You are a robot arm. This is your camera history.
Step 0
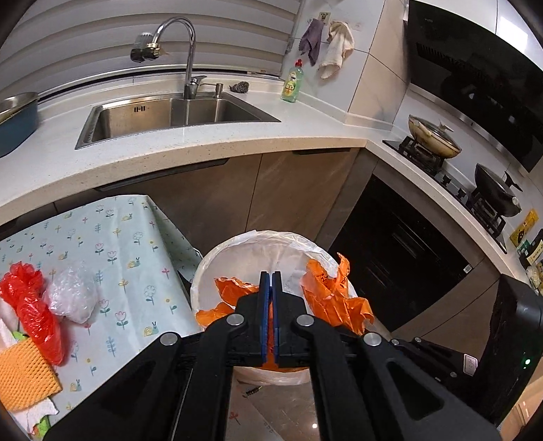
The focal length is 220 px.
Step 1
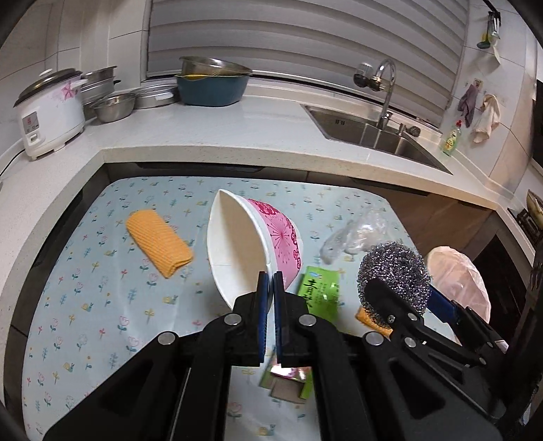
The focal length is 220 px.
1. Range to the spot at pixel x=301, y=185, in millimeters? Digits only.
465
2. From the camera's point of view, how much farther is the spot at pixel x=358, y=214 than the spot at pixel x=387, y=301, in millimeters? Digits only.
299
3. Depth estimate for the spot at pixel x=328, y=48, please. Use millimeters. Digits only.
716
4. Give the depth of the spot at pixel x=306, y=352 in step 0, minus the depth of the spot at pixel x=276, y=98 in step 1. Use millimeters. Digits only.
-774
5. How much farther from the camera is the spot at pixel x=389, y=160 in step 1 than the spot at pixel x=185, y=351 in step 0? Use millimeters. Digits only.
444
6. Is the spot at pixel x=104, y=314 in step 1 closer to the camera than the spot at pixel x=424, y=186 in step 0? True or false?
True
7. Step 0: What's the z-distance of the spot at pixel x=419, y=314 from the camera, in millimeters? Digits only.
758
